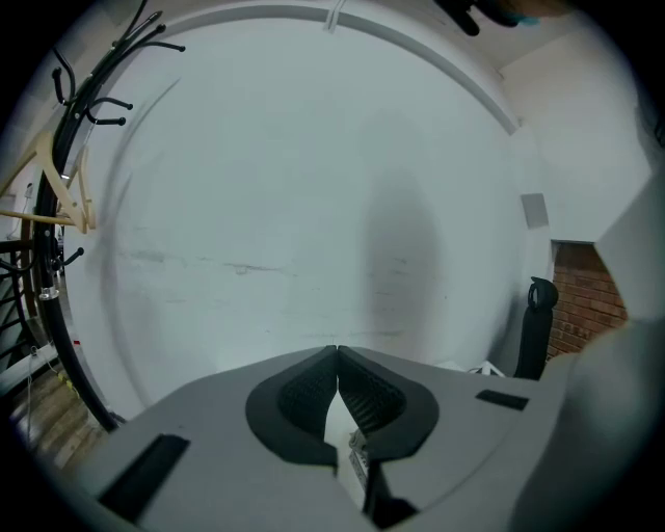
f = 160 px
- Which sits in front relative to the camera, the surface at (350,259) or the surface at (411,329)?
- the surface at (350,259)
- Of the two, the surface at (289,297) and the surface at (448,271), which is closest to the camera?
- the surface at (289,297)
- What is the distance between the camera and the surface at (468,165)? A rough figure will do.
- roughly 42 centimetres
